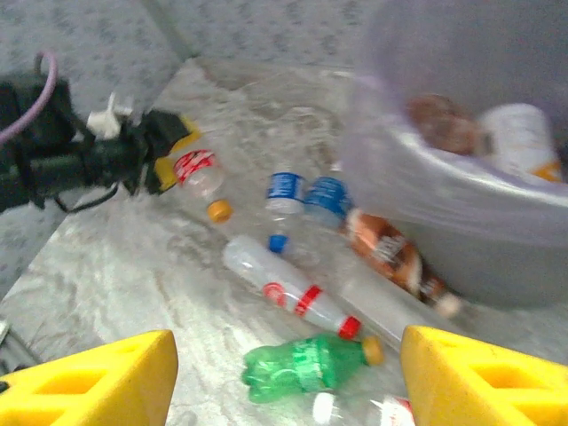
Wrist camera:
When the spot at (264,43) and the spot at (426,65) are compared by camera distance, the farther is the spot at (264,43).
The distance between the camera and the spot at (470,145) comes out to 34.9cm.
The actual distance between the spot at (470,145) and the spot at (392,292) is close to 17.4cm.
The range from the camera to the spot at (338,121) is 60.4cm.
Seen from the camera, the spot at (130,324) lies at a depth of 55.1cm.
